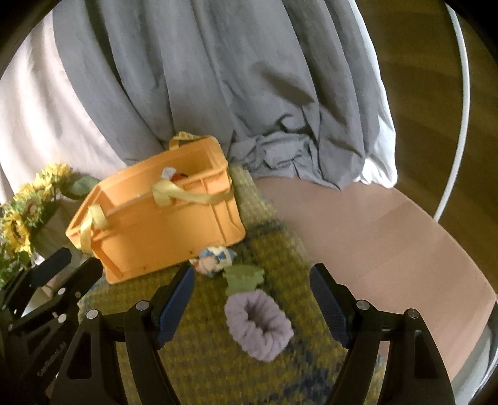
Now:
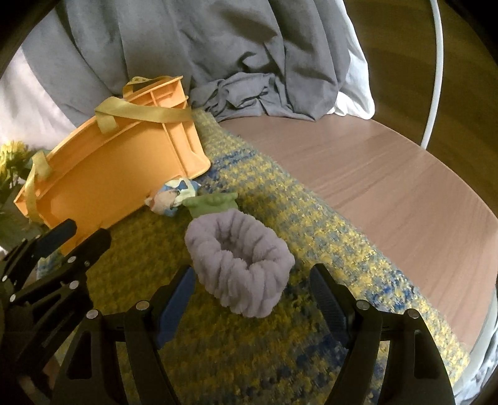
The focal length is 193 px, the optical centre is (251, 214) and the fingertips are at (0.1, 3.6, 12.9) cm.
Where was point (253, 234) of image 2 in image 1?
[270, 313]
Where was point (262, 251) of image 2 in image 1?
[274, 326]
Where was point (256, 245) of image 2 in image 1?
[271, 321]
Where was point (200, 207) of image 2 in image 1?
[235, 281]
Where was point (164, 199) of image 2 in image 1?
[207, 265]
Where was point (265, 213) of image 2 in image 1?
[283, 287]
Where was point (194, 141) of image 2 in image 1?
[234, 214]
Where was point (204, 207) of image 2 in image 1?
[238, 281]
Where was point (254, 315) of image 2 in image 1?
[262, 359]
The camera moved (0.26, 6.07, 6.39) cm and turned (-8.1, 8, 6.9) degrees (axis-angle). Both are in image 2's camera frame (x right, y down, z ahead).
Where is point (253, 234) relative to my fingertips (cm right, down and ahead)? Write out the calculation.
In image 1: (270, 313)
Lens distortion: too large to triangulate
Depth by eye ≈ 12.7 cm
Right of the camera = (x - centre x) × depth / focal length = (253 - 251) × 12.7 / 193 = 0.1 cm
Down from the camera = (y - centre y) × depth / focal length = (234 - 214) × 12.7 / 193 = 1.3 cm
From the fingertips = (right, down, depth) - fingertips = (0.1, 1.3, 12.7) - (0.1, 3.6, 12.9) = (0.0, -2.3, -0.2) cm
Would the fingertips close on that exact spot? no
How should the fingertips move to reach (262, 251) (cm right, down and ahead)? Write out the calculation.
In image 1: (274, 326)
Lens distortion: too large to triangulate
Depth by eye ≈ 11.9 cm
Right of the camera = (x - centre x) × depth / focal length = (262 - 251) × 11.9 / 193 = 0.7 cm
Down from the camera = (y - centre y) × depth / focal length = (251 - 214) × 11.9 / 193 = 2.3 cm
From the fingertips = (right, down, depth) - fingertips = (0.7, 2.3, 11.9) - (0.1, 3.6, 12.9) = (0.6, -1.3, -1.0) cm
Would the fingertips close on that exact spot? maybe
